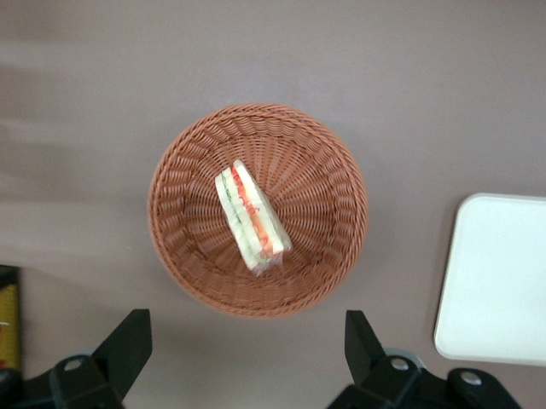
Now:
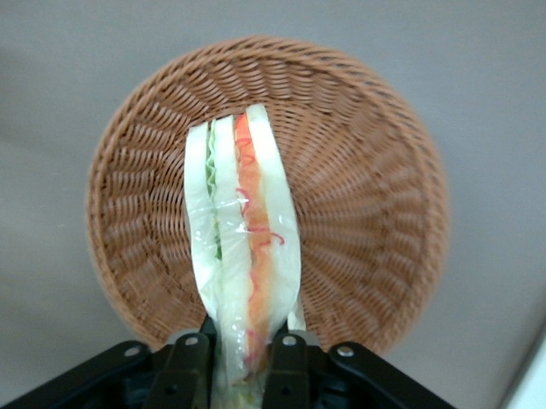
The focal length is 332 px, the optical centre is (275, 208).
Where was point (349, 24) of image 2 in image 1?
[280, 79]
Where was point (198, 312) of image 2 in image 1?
[231, 279]
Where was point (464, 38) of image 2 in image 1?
[350, 72]
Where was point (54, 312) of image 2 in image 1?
[137, 306]
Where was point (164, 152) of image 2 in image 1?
[186, 184]
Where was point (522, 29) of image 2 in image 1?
[382, 60]
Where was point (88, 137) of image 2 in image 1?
[135, 186]
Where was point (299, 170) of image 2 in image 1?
[272, 175]
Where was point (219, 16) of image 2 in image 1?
[200, 93]
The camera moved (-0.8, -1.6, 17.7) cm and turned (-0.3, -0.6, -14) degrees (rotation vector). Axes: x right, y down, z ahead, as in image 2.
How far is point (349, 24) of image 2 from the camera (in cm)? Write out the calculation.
Match in image 1: (280, 79)
Lens distortion: small
With the camera's turn undone = (280, 79) rotated by (0.3, 0.6, 14) degrees = (315, 82)
Shift in y = 82 − 24 = 58 px
Pixels from centre = 82 − 208 = -126 px
Depth = (focal length × move down − pixels from centre × move ahead) / shift = (332 × (-1.6) − (-126) × 17.7) / 58 = (-531.2 − (-2230.2)) / 58 = 1699 / 58 = 29.3 cm
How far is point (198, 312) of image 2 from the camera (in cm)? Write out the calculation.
Match in image 1: (231, 279)
Lens distortion: small
With the camera's turn undone = (231, 279) rotated by (0.3, 0.6, 14) degrees = (219, 265)
Shift in y = 265 − 312 = -47 px
Pixels from centre = 265 − 208 = 57 px
Depth = (focal length × move down − pixels from centre × move ahead) / shift = (332 × (-1.6) − 57 × 17.7) / (-47) = (-531.2 − 1008.9) / (-47) = -1540.1 / (-47) = 32.8 cm
